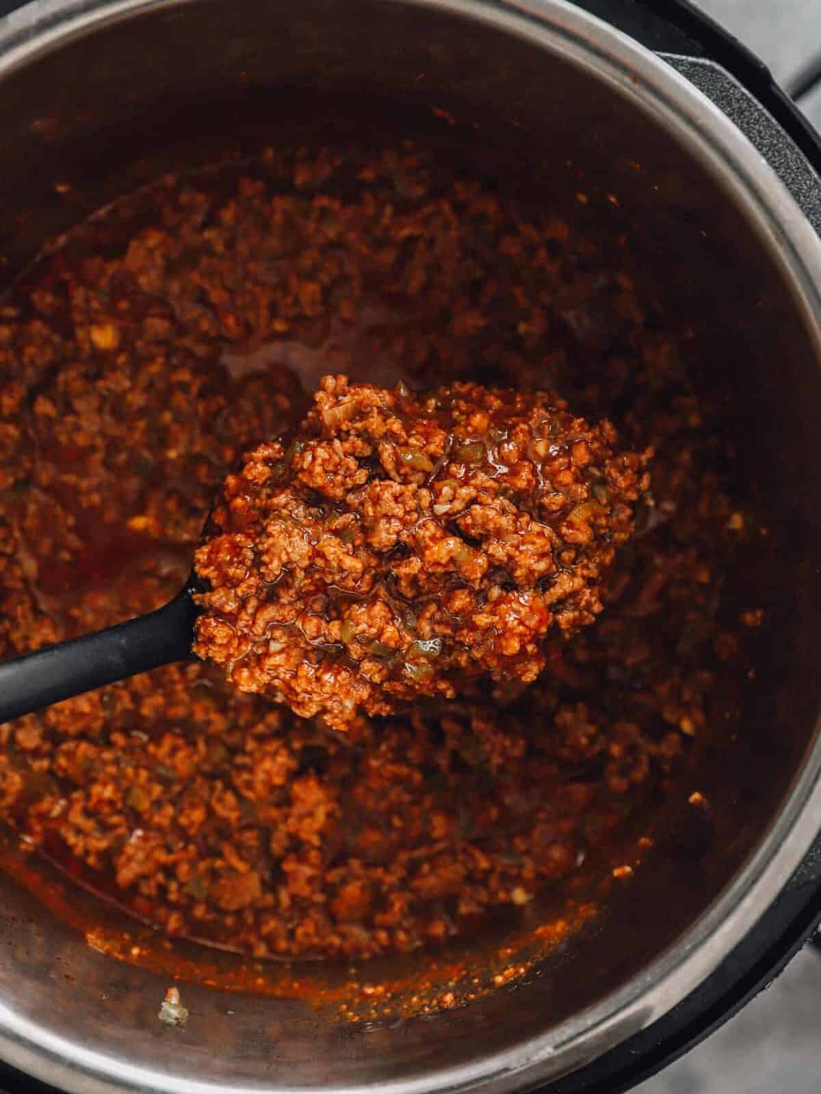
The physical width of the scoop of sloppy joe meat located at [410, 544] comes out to 7 cm.
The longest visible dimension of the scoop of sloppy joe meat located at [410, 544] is 10 cm.
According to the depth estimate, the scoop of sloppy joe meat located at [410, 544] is 35 cm from the camera.
